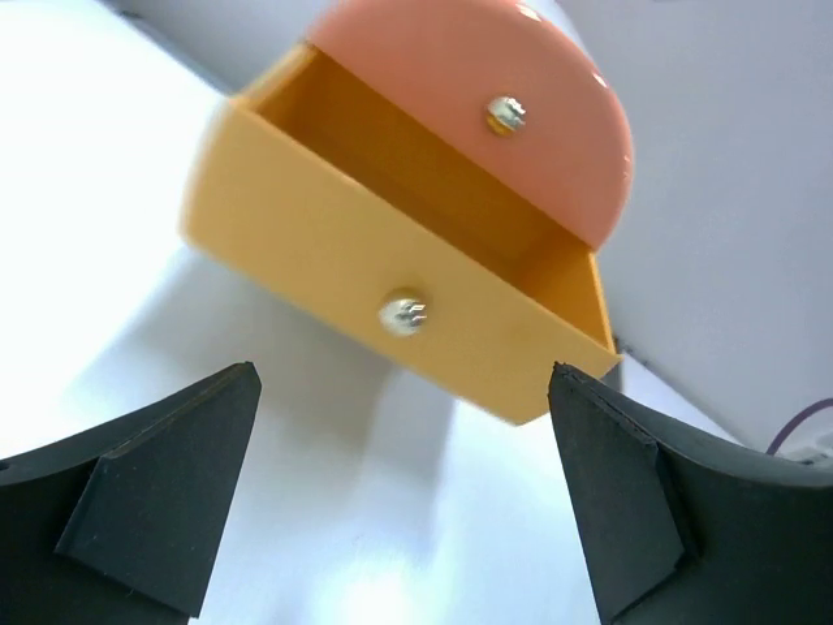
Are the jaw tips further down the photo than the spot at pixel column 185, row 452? no
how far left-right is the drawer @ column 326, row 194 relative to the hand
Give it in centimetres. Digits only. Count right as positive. -3.4
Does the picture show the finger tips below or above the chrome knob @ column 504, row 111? below
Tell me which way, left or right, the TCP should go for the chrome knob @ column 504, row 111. right
